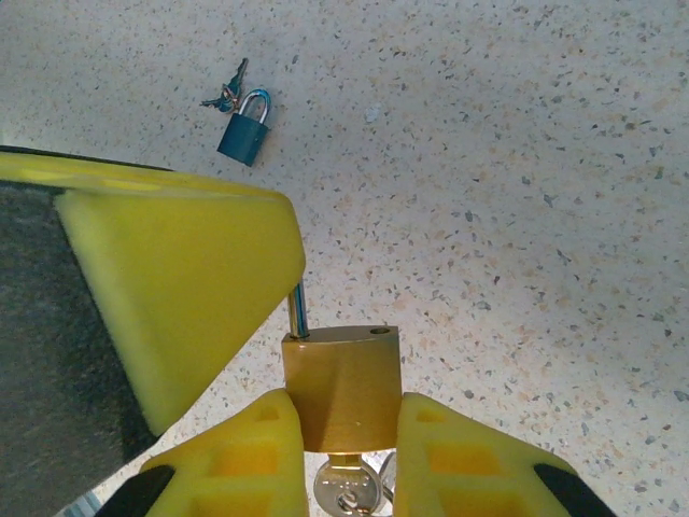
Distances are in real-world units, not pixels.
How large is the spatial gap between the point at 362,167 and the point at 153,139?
0.532ft

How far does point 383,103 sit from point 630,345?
0.148 metres

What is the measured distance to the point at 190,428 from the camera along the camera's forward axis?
238mm

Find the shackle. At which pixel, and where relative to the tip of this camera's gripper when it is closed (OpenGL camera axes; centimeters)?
(298, 312), offset (-1.1, 2.4, 0.5)

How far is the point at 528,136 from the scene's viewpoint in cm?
17.4

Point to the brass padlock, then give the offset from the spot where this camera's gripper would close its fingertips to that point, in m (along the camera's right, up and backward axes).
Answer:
(342, 393), offset (-0.002, 0.009, 0.010)

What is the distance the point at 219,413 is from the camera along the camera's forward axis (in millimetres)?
230

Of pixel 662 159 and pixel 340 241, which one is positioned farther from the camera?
pixel 340 241

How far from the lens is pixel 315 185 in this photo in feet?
0.719

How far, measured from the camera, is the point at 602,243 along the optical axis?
15.7 cm

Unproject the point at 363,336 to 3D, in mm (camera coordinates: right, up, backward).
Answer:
(4, -15, -87)

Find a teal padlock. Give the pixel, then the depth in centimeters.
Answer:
[244,139], 23.3 centimeters

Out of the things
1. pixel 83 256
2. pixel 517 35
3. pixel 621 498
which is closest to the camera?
pixel 83 256

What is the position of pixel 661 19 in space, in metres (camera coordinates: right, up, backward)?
(0.119, 0.091, -0.157)

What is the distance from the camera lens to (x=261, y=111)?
9.46 inches

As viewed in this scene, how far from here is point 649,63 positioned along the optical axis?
157 millimetres

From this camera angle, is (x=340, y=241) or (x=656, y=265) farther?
(x=340, y=241)

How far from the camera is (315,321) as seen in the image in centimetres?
20.9

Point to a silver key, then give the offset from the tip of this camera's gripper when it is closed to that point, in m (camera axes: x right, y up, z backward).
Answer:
(342, 494), offset (-0.002, -0.014, 0.005)

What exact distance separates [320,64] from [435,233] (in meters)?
0.116

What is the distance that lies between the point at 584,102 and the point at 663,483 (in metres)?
0.141
